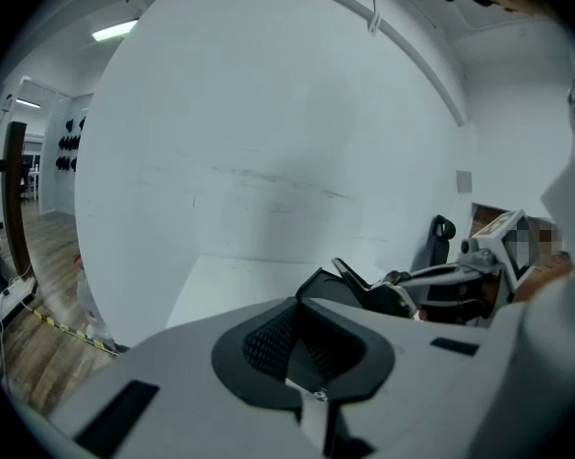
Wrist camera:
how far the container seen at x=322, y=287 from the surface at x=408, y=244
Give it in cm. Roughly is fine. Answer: 81
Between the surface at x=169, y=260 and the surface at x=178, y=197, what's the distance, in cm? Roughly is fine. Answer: 22
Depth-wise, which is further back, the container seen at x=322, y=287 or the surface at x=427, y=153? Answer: surface at x=427, y=153
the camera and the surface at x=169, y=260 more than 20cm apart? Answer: Yes
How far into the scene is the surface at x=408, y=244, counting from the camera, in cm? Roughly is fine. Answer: 77
